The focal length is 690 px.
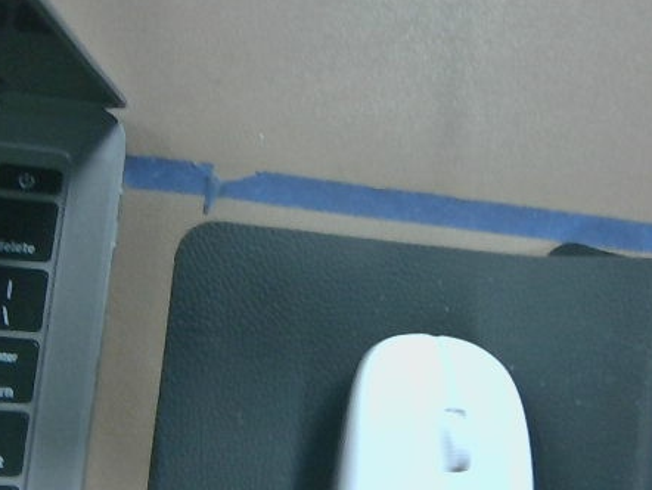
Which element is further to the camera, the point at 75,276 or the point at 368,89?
the point at 368,89

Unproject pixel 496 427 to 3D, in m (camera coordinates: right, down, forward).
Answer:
(0.045, 0.048, 0.180)

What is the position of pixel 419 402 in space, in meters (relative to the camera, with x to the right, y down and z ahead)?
(0.024, 0.041, 0.179)

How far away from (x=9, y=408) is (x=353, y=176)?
114 mm

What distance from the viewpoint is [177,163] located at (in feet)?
0.668

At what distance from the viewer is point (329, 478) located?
19.8 centimetres

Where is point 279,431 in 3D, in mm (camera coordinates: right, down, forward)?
(-13, 53, 199)

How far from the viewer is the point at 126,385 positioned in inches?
7.68

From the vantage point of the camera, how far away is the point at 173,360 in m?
0.197

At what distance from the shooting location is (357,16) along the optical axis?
214 millimetres

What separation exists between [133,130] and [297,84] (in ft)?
0.165

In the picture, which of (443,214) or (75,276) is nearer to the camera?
(75,276)

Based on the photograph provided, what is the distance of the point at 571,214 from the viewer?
8.53 inches

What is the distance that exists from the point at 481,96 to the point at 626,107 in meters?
0.050

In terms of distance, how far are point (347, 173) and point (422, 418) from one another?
0.076 m

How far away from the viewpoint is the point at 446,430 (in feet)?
0.576

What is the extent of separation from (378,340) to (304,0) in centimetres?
10.7

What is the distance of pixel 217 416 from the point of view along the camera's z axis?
197mm

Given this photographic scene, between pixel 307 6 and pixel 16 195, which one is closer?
pixel 16 195

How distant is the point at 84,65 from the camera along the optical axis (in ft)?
0.499

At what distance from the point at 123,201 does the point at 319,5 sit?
85mm
